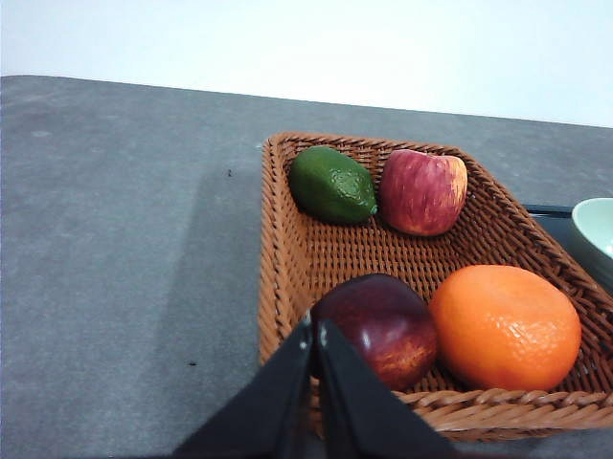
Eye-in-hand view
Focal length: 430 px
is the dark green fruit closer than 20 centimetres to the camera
No.

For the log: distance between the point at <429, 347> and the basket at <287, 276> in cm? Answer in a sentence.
They're about 8.0 centimetres apart.

